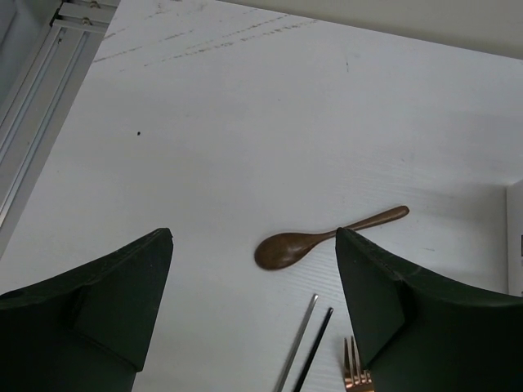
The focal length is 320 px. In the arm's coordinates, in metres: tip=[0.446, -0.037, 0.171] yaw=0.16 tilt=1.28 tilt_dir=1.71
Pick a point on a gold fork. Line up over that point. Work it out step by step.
Gold fork: at (353, 369)
Where the gripper would land: (246, 282)
Offset right in the picture ≈ 0.093 m
Offset up in the picture ≈ -0.074 m
Picture right, in the arm's axes = (cos(yaw), sin(yaw)) = (cos(0.16), sin(0.16)) = (0.987, 0.159)
Picture up, in the arm's axes = (-sin(yaw), cos(yaw)) = (-0.159, 0.987)
Move = offset right × picture right + offset up × picture up = 0.093 × (0.987, 0.159) + (-0.074) × (-0.159, 0.987) = (0.104, -0.058) m
New position = tip + move = (0.446, -0.037) + (0.104, -0.058) = (0.550, -0.095) m
Distance to move = √(0.104² + (-0.058)²) = 0.119 m
Lined up to begin with (within 0.02 m)? 0.119 ≥ 0.02, so no
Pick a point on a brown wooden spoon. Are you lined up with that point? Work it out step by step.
Brown wooden spoon: at (283, 249)
Where the gripper would land: (246, 282)
Offset right in the picture ≈ 0.034 m
Offset up in the picture ≈ 0.029 m
Picture right, in the arm's axes = (cos(yaw), sin(yaw)) = (cos(0.16), sin(0.16)) = (0.987, 0.159)
Picture up, in the arm's axes = (-sin(yaw), cos(yaw)) = (-0.159, 0.987)
Move = offset right × picture right + offset up × picture up = 0.034 × (0.987, 0.159) + 0.029 × (-0.159, 0.987) = (0.029, 0.034) m
New position = tip + move = (0.446, -0.037) + (0.029, 0.034) = (0.475, -0.003) m
Distance to move = √(0.029² + 0.034²) = 0.045 m
Lined up (within 0.02 m)? 0.045 ≥ 0.02, so no
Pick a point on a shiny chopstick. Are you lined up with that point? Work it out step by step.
Shiny chopstick: at (297, 342)
Where the gripper would land: (246, 282)
Offset right in the picture ≈ 0.045 m
Offset up in the picture ≈ -0.051 m
Picture right, in the arm's axes = (cos(yaw), sin(yaw)) = (cos(0.16), sin(0.16)) = (0.987, 0.159)
Picture up, in the arm's axes = (-sin(yaw), cos(yaw)) = (-0.159, 0.987)
Move = offset right × picture right + offset up × picture up = 0.045 × (0.987, 0.159) + (-0.051) × (-0.159, 0.987) = (0.053, -0.043) m
New position = tip + move = (0.446, -0.037) + (0.053, -0.043) = (0.499, -0.080) m
Distance to move = √(0.053² + (-0.043)²) = 0.068 m
Lined up (within 0.02 m)? 0.068 ≥ 0.02, so no
